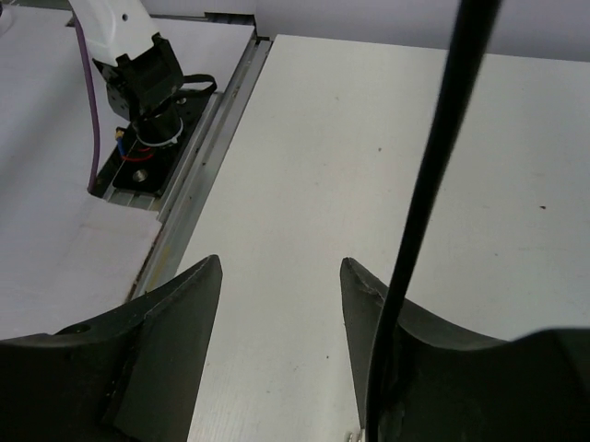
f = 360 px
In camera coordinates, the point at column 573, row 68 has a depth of 55.2 cm.
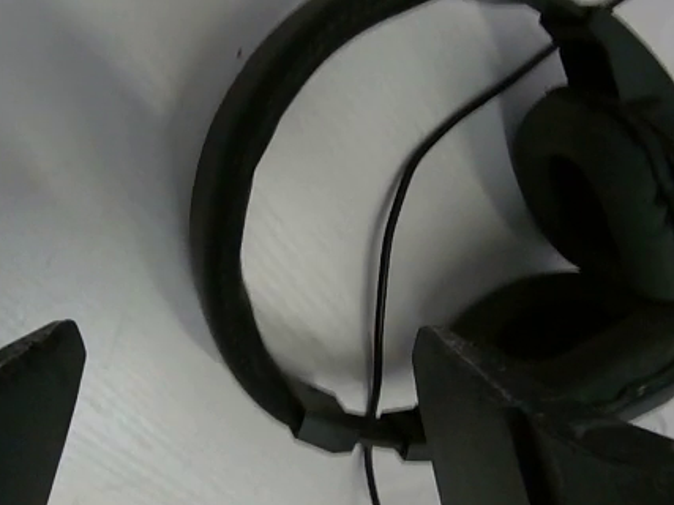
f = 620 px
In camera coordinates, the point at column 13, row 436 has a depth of 10.7 cm.
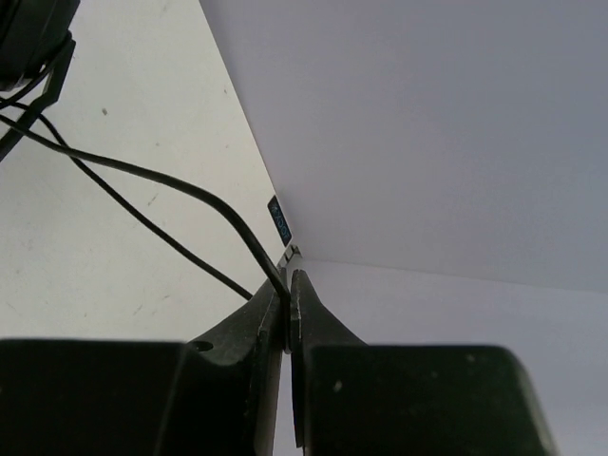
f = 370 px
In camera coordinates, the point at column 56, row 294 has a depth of 36.5 cm.
